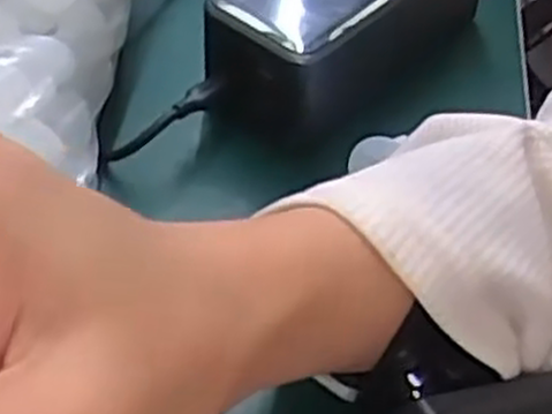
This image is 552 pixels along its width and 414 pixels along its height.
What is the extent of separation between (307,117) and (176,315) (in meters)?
0.185

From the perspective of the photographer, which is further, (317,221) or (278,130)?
(278,130)

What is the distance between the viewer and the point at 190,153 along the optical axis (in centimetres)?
35.3

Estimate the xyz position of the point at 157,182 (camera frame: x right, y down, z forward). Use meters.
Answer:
(-0.045, -0.009, 0.350)

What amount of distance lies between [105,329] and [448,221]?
3.84 inches

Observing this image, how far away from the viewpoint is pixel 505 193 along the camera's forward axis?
0.764 feet

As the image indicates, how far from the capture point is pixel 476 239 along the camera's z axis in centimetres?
22.2

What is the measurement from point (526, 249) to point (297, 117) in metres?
0.135

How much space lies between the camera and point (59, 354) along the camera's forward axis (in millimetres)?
154

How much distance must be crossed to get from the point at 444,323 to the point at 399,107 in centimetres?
19.0

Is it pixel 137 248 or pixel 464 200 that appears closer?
pixel 137 248

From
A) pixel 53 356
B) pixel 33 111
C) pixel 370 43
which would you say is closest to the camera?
pixel 53 356

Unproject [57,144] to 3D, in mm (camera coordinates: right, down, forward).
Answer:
(-69, -20, 289)

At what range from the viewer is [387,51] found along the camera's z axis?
0.360m

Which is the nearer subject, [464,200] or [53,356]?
[53,356]

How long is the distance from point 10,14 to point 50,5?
1.5cm

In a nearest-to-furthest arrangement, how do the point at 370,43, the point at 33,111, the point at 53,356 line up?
the point at 53,356 → the point at 33,111 → the point at 370,43

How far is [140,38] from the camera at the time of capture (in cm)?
39.4

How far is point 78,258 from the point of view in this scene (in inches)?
6.20

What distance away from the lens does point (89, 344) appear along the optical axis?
0.156m

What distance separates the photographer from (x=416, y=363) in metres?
0.230

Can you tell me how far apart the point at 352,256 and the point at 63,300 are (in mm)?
78

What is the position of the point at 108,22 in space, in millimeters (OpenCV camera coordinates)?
(-62, -68, 335)
